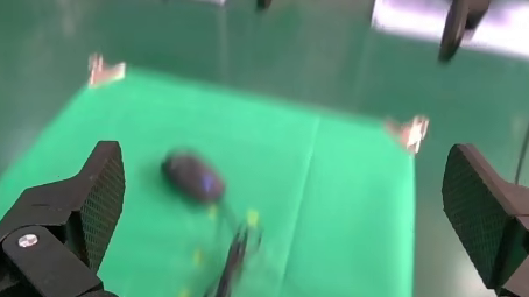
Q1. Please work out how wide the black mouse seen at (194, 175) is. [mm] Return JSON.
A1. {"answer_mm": 54}

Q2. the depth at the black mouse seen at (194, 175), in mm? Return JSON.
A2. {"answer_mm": 648}

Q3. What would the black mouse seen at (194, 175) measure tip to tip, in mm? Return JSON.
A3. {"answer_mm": 94}

